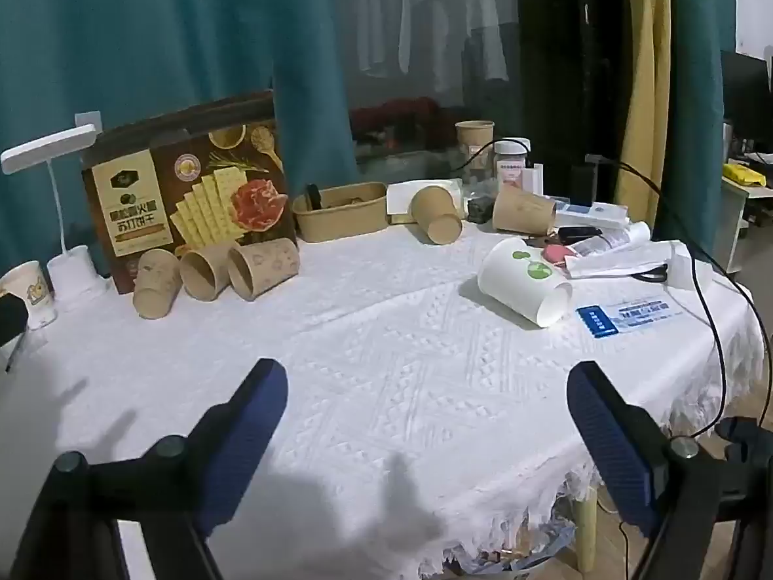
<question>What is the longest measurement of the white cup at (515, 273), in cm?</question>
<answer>I make the white cup at (515, 273) about 10.4 centimetres.</answer>
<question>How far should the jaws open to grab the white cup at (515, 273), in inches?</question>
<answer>Around 2.4 inches, I'd say.</answer>
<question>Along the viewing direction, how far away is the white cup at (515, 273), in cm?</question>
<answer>Roughly 39.6 centimetres from the viewpoint.</answer>
